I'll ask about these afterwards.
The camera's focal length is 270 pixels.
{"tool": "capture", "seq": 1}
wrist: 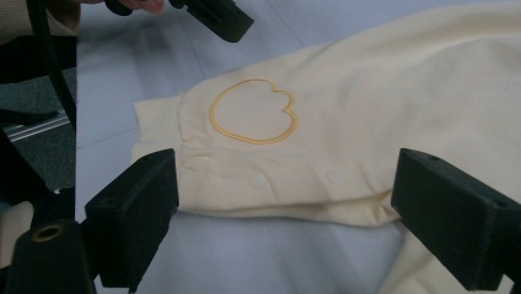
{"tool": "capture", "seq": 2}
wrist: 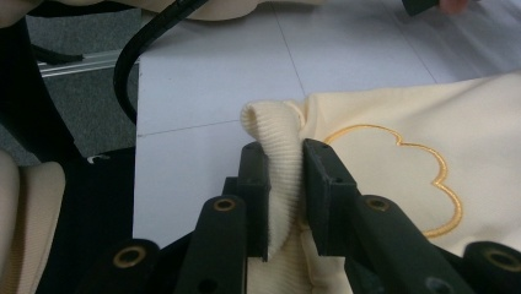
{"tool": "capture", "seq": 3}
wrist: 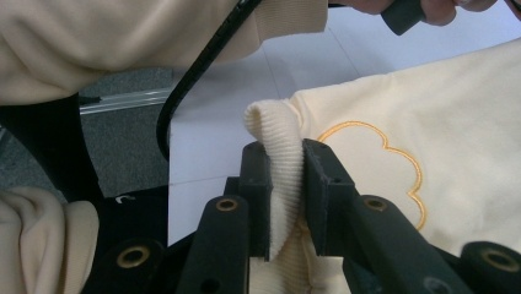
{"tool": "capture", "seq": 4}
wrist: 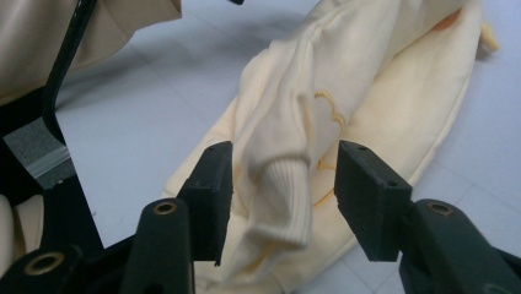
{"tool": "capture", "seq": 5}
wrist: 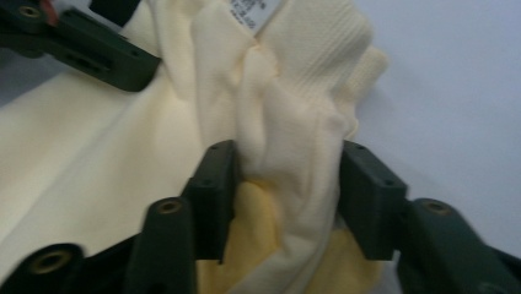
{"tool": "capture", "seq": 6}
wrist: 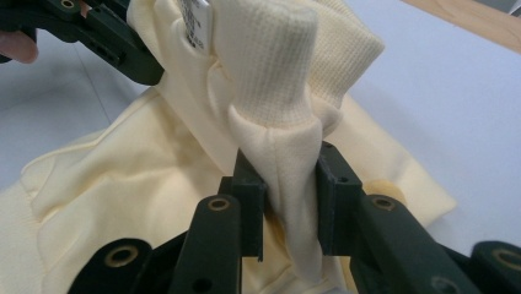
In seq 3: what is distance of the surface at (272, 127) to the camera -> 0.096 m
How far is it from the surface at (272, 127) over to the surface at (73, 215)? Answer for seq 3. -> 0.293 m
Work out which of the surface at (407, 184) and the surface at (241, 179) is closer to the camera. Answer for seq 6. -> The surface at (241, 179)
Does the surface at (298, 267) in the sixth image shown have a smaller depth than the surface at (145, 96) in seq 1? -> Yep
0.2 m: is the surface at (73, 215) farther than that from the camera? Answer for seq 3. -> Yep
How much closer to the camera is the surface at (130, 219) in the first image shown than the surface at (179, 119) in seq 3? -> 0.180 m
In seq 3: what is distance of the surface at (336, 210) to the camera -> 0.076 m
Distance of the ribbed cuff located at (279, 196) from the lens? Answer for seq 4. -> 0.098 m
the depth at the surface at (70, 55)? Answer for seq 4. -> 0.243 m
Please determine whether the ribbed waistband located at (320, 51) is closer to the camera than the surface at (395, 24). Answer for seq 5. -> Yep
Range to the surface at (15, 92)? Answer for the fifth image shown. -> 0.158 m
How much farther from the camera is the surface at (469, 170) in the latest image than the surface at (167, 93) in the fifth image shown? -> 0.047 m
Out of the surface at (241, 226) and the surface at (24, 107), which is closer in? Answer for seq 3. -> The surface at (241, 226)
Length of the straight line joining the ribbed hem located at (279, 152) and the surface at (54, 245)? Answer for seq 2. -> 0.214 m
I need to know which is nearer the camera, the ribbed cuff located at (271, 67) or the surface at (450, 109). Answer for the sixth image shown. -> The ribbed cuff located at (271, 67)
